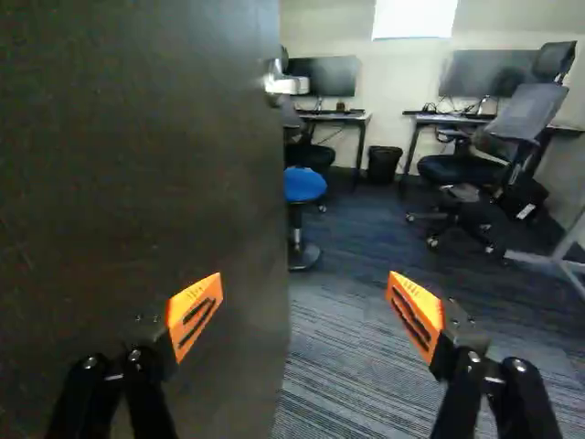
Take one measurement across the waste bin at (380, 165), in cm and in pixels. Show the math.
Physical size: about 33.1 cm
Edge pixels: (368, 165), (397, 166)
Size in the image = sqrt((397 - 368)^2 + (166 - 165)^2) = 29 px
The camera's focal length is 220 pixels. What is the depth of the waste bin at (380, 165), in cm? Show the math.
Depth = focal length * physical size / size in the image = 220 * 33.1 / 29 = 251.1 cm
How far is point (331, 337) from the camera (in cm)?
100.7
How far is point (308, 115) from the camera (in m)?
2.256
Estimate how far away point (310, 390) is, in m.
0.829
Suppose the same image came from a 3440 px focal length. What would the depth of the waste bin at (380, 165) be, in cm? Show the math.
Depth = focal length * physical size / size in the image = 3440 * 33.1 / 29 = 3926.3 cm
